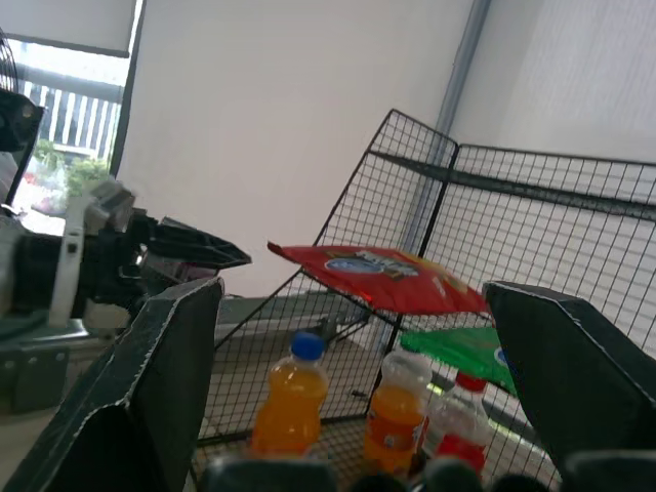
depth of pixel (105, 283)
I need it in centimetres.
25.4

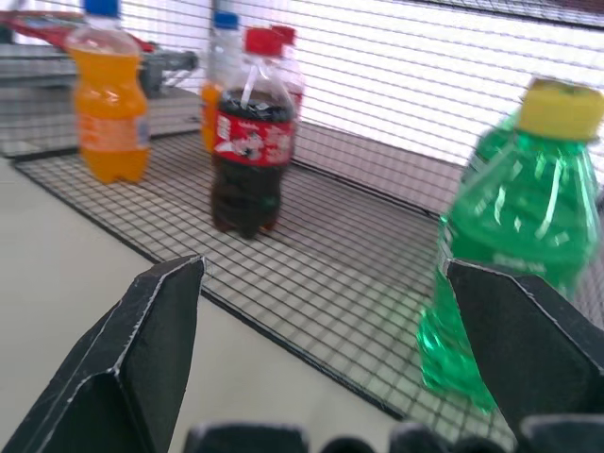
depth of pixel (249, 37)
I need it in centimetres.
27.0

